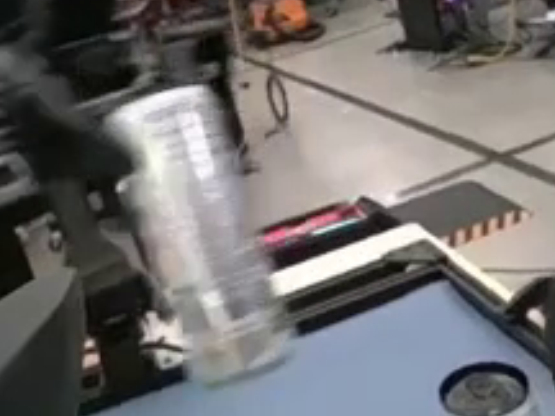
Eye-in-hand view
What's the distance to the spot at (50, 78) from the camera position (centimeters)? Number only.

46.7

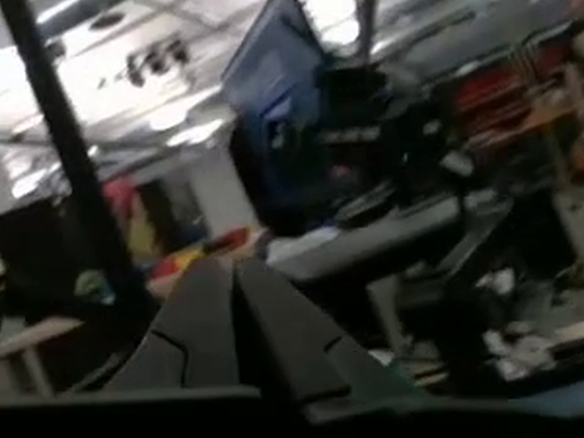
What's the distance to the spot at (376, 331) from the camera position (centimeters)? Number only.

128.8

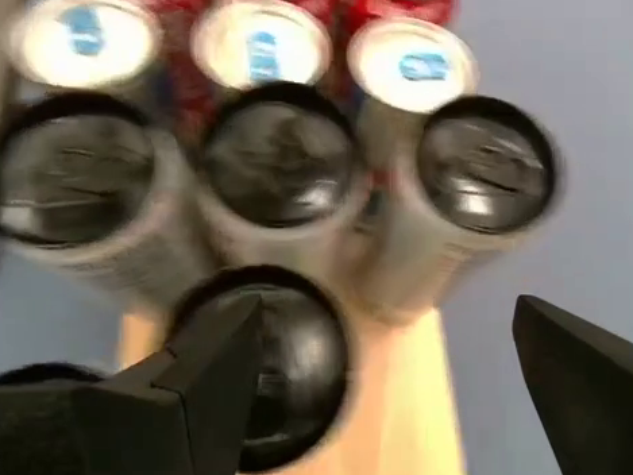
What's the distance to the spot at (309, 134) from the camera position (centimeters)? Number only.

15.1

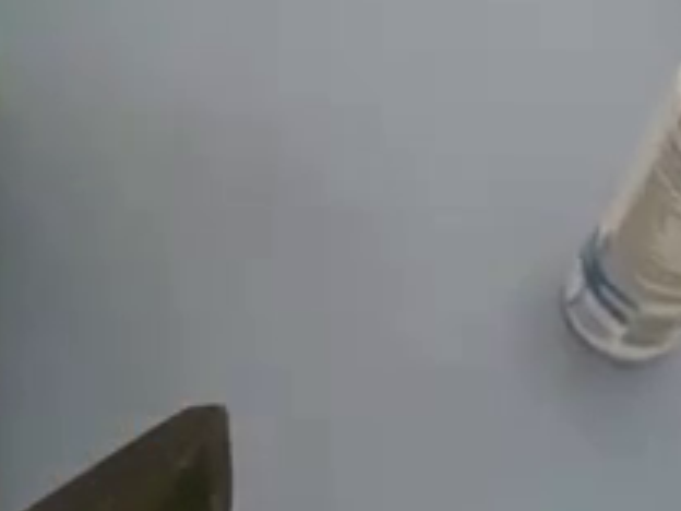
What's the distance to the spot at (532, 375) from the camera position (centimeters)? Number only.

45.9

